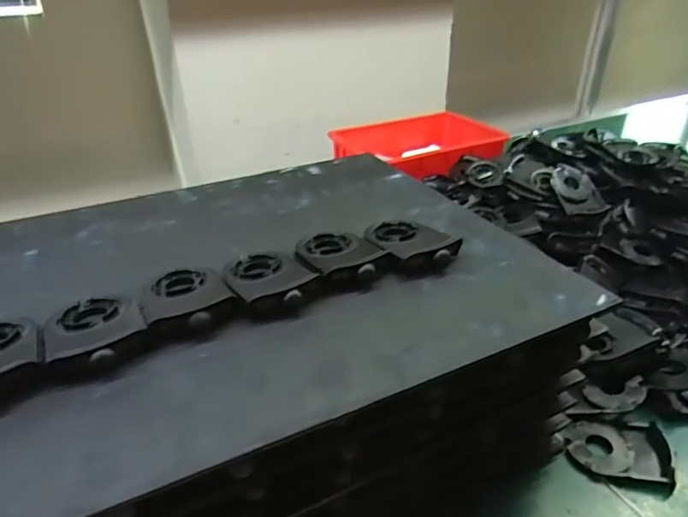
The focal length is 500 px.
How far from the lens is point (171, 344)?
0.318m

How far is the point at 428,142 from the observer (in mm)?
1041

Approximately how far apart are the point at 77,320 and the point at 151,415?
0.358 feet

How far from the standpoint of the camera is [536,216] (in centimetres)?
63.3

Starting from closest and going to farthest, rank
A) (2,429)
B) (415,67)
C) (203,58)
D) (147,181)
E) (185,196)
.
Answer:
1. (2,429)
2. (185,196)
3. (203,58)
4. (415,67)
5. (147,181)

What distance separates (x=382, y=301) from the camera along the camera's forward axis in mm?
356

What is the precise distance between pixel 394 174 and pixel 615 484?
0.355 meters

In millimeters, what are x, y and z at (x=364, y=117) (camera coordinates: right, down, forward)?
(58, -386, 1363)

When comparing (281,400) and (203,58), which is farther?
(203,58)

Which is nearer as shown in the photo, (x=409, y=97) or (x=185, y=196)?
(x=185, y=196)

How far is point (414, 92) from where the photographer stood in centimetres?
137.9

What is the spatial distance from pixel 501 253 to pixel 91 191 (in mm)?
1496

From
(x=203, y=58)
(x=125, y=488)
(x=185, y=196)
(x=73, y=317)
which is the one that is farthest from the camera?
(x=203, y=58)

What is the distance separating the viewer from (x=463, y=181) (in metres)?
0.711

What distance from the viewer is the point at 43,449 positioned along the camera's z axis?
25.0 centimetres

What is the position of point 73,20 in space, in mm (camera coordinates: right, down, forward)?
(-767, -675, 1406)

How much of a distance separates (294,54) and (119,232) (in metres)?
0.916

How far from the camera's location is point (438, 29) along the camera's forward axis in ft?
4.301

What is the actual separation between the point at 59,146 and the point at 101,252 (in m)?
1.337

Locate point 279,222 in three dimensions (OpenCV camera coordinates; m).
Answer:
(-0.060, -0.033, 0.460)

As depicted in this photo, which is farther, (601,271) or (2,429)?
(601,271)

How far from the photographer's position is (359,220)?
456mm

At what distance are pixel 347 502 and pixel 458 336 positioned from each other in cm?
13.2
